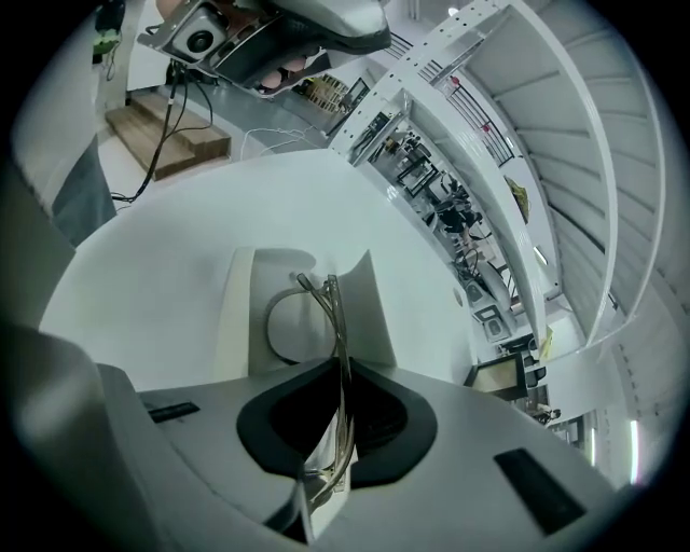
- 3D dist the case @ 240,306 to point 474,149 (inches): 20.5
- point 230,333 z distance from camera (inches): 3.1
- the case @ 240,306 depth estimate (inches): 3.4
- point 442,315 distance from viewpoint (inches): 11.2
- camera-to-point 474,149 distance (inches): 10.4
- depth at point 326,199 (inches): 8.8
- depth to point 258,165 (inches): 6.8
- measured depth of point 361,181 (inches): 13.5
